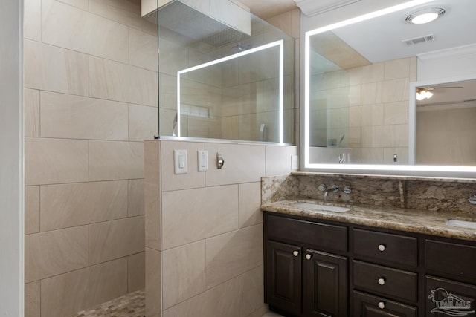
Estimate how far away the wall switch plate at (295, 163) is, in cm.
257.0
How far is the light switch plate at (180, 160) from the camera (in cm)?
163.8
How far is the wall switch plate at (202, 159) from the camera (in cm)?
176.9
